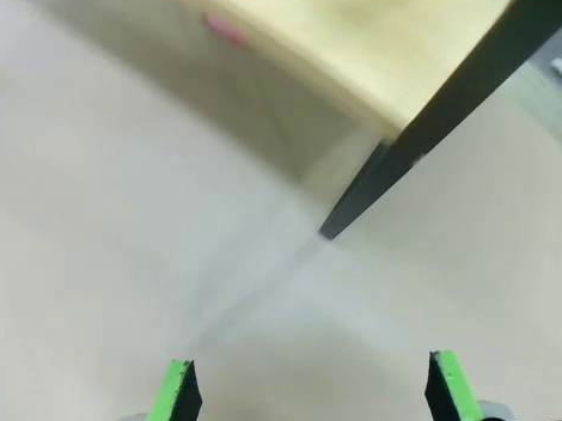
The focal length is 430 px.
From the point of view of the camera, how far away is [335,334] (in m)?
0.276

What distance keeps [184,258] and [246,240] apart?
4.3 centimetres

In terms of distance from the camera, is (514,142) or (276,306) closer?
(276,306)

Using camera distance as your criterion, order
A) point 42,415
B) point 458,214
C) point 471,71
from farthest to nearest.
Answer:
1. point 458,214
2. point 42,415
3. point 471,71

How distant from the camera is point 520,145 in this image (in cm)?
32.8

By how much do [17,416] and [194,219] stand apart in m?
0.194

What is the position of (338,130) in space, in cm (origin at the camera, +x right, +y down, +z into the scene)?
(4.2, -5.8, 31.0)

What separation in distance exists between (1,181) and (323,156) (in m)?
0.242

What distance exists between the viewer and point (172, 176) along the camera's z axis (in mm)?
290

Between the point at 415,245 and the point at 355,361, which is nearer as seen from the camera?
the point at 355,361

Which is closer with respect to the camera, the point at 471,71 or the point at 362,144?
the point at 471,71

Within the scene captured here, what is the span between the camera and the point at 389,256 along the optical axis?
0.956ft

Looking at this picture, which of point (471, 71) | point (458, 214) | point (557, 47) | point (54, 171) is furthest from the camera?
point (557, 47)

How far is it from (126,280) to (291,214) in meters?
0.120

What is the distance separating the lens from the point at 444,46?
14.2 centimetres

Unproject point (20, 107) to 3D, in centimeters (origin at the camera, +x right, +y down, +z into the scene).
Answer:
(-20.5, -8.5, 29.1)

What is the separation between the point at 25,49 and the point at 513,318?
1.482 ft

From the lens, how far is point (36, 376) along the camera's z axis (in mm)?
249

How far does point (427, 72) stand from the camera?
0.454ft

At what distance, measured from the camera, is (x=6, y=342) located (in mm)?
251

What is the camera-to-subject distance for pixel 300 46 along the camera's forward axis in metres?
0.137

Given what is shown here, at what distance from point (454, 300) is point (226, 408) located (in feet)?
0.580

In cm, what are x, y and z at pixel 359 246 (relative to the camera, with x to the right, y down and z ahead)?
(5.4, 2.5, 29.1)
